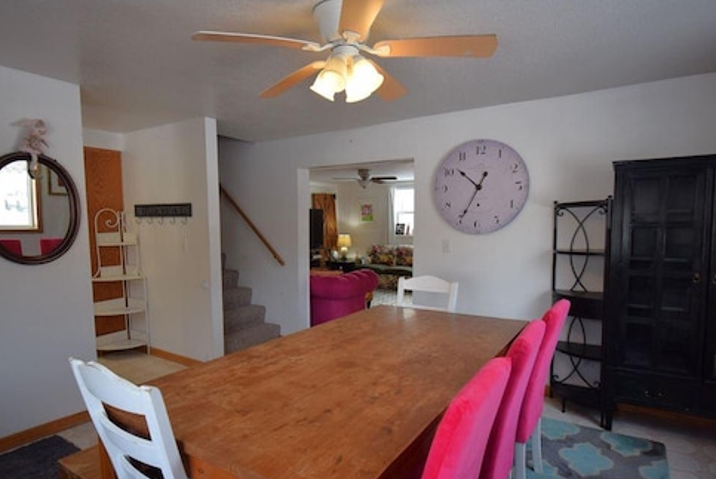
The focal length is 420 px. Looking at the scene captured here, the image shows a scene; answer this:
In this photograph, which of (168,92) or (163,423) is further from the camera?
(168,92)

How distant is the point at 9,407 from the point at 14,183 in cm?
140

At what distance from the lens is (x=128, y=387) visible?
998 mm

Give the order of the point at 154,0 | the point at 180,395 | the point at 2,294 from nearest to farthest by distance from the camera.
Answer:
1. the point at 180,395
2. the point at 154,0
3. the point at 2,294

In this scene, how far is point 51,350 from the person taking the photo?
9.03 feet

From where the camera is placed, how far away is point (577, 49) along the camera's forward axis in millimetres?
2365

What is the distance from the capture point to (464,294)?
11.8ft

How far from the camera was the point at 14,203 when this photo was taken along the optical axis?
2.62 metres

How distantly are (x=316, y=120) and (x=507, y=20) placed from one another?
212cm

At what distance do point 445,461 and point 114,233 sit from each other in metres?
4.44

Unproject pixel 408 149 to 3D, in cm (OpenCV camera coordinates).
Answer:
(45, -80, 388)

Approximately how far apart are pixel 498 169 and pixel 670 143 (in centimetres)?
110

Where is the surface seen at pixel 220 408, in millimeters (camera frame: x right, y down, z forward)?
(-428, 526, 1272)

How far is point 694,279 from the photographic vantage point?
8.34 feet

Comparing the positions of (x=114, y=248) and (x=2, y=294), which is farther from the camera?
(x=114, y=248)

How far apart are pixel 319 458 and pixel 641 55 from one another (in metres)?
2.70

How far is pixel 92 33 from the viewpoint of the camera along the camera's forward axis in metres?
2.09

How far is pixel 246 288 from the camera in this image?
5.03 meters

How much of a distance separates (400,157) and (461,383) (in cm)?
276

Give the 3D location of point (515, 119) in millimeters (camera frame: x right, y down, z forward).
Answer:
(1212, -919, 3387)

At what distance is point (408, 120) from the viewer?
12.7 feet

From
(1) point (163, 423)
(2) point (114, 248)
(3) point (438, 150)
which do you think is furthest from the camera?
(2) point (114, 248)

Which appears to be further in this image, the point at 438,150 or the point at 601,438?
the point at 438,150
